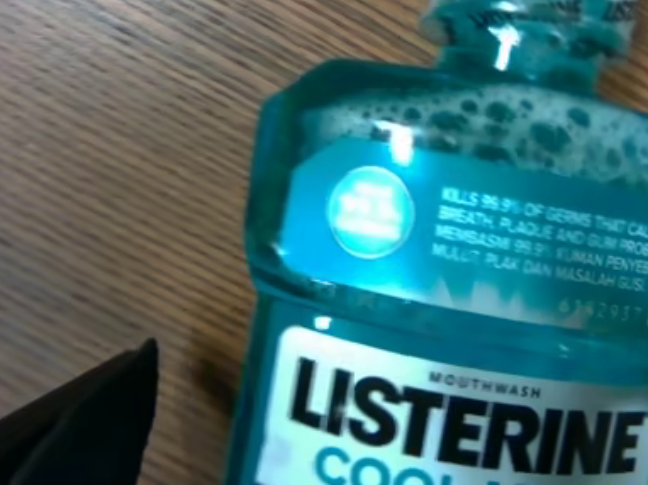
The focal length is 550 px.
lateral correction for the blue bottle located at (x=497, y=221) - Right.
